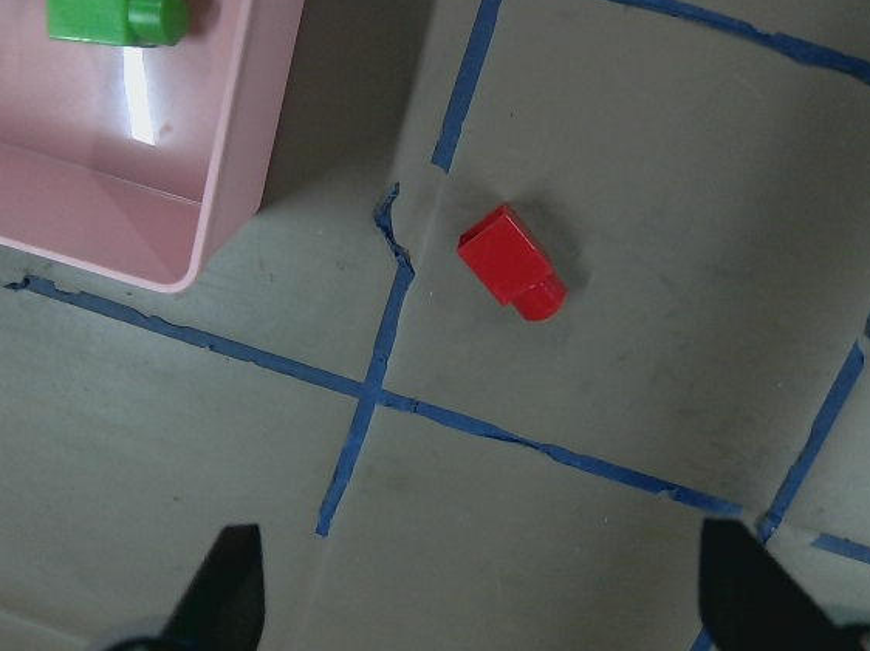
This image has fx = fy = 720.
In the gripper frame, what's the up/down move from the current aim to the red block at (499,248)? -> up by 5.2 centimetres
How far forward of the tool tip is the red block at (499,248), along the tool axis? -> 19.4 centimetres
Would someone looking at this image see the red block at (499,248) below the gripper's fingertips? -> no
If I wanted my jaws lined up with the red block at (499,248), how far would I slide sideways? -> right by 2.4 centimetres
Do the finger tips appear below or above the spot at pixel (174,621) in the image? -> above
